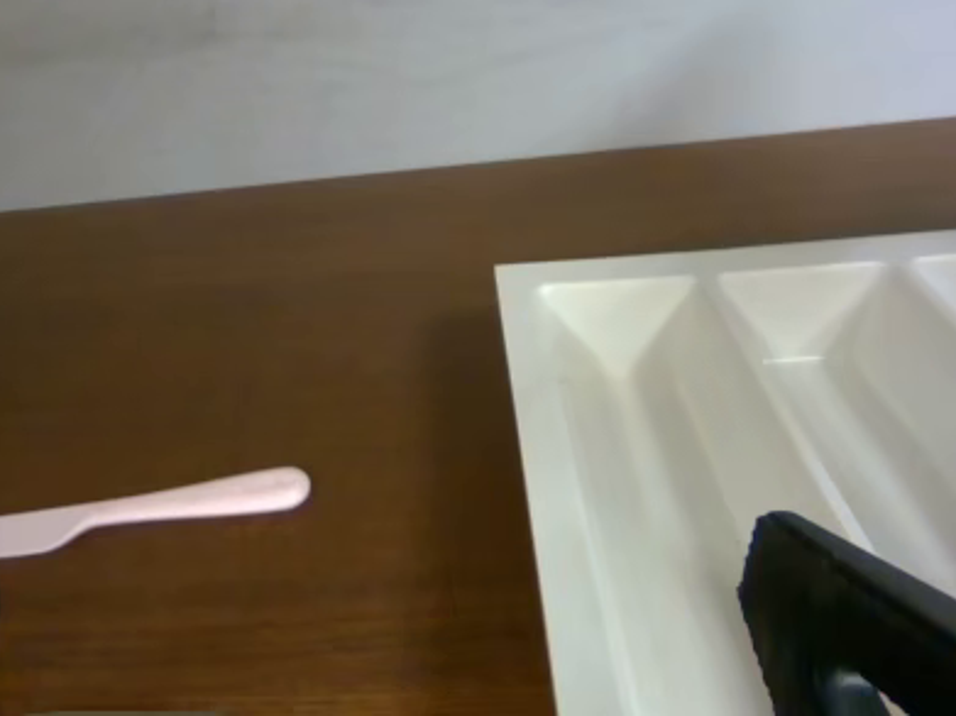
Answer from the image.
Question: Sideways distance, fingertips to the handle seen at (260, 492)? Answer in a sentence.
Answer: To be in line with the handle seen at (260, 492), the fingertips should slide 4.8 centimeters left.

Question: Project the fingertip-to-handle seen at (260, 492) vector onto the approach axis: how long is it? Answer in a sentence.
Answer: The axial distance from the jaws to the handle seen at (260, 492) is 18.7 centimeters.

